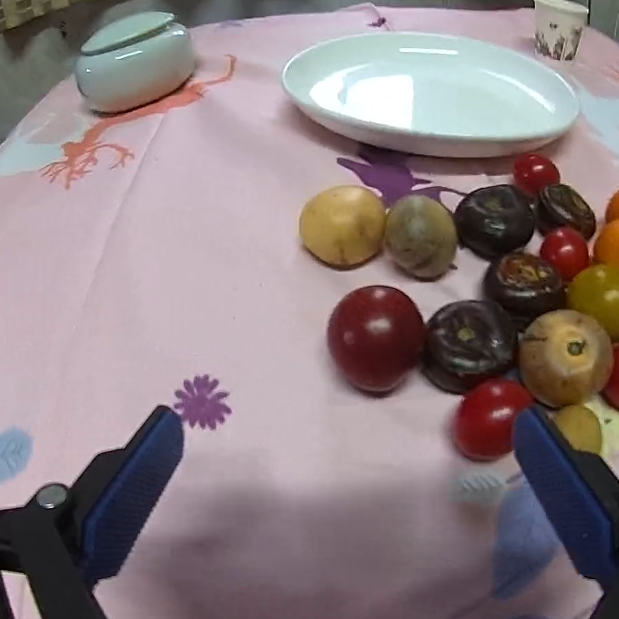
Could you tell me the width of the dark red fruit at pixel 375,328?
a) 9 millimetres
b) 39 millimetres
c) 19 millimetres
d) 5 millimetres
b) 39 millimetres
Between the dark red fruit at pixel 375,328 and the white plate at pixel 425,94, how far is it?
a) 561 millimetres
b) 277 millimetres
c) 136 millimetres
b) 277 millimetres
